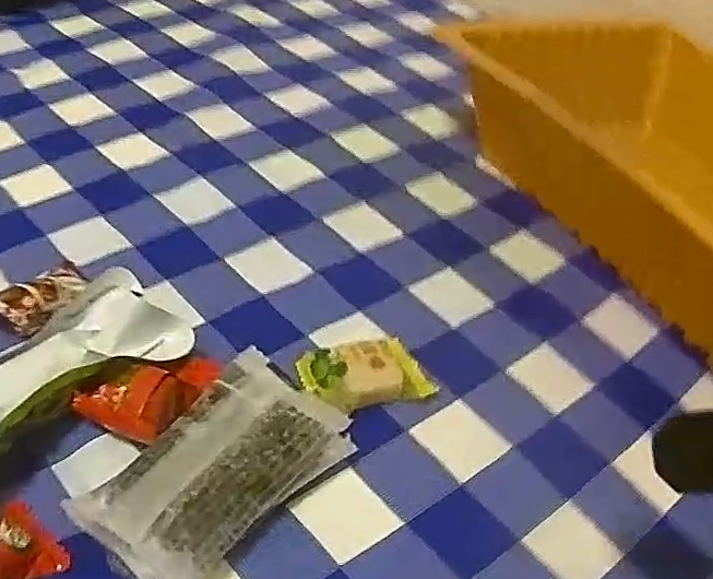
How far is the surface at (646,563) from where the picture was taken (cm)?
It's 25.7 cm away.

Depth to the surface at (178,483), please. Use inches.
8.9 in from the camera.

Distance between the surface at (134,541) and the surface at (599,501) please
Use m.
Roughly 0.162 m in a straight line.

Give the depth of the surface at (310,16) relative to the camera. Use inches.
That's 22.3 in.

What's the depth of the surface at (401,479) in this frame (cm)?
It's about 26.8 cm away.

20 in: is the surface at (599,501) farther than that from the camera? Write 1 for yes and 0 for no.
0

